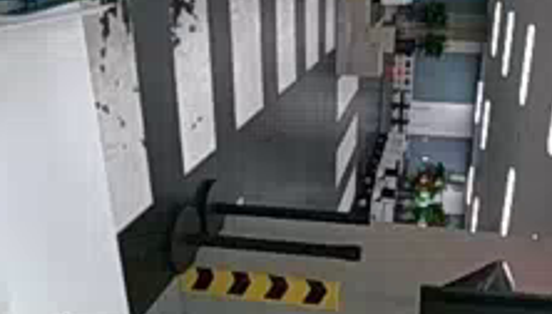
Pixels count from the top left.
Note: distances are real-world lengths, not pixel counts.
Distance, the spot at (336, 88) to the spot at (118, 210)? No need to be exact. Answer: ~4.9 metres
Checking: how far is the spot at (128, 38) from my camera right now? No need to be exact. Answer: ~2.1 metres
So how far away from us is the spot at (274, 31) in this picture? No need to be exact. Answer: ~4.0 metres
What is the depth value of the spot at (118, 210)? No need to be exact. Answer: ~2.2 metres
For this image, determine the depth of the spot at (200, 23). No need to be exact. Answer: ~2.7 metres
